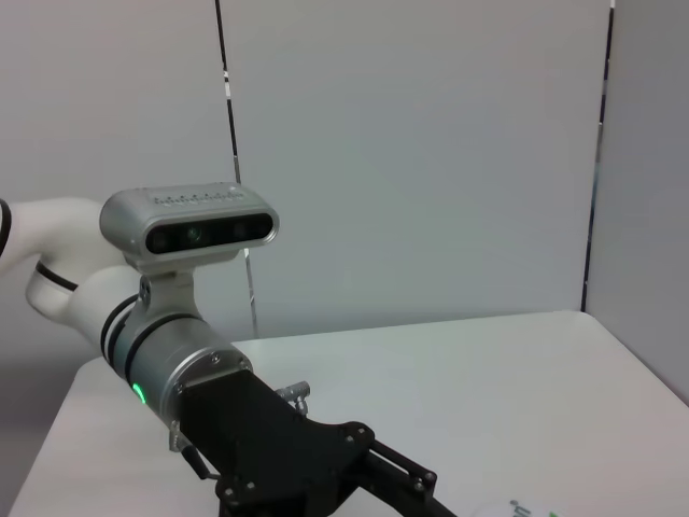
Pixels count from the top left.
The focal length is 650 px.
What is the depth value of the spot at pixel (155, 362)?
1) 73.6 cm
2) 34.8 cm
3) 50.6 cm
2) 34.8 cm

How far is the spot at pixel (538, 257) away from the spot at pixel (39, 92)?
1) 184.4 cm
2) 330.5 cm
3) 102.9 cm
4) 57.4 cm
4) 57.4 cm

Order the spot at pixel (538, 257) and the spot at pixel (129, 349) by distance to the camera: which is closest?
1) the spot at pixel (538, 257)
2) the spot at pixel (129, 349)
2) the spot at pixel (129, 349)

